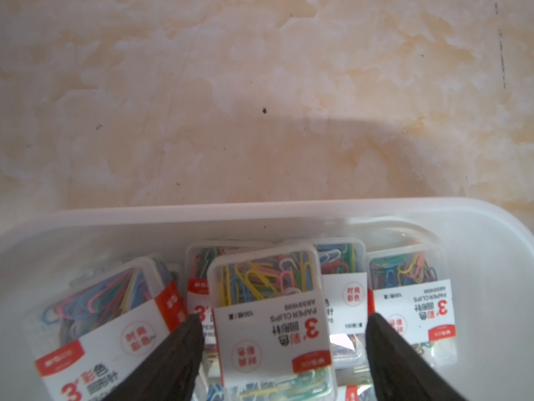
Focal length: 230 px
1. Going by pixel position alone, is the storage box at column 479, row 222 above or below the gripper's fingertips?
above
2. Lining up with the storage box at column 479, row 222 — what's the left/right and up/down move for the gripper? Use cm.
right by 9.1 and up by 3.1
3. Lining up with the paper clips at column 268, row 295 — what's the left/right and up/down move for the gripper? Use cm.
left by 0.7 and up by 0.5
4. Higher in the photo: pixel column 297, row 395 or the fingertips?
the fingertips
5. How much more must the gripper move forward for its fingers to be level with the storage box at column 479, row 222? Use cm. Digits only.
2.6
